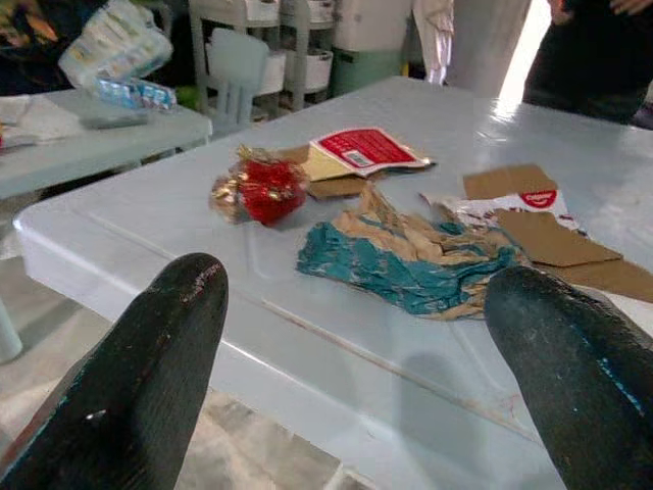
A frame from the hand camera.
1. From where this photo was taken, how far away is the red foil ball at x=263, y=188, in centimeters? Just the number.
27.3
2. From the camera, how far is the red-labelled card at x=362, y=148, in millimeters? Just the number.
412
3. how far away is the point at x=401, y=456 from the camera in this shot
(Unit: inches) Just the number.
6.9
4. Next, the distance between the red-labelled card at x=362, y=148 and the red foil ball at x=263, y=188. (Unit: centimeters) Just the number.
16.9
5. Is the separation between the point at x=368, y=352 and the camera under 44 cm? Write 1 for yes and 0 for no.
1
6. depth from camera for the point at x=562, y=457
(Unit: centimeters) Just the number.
7.5
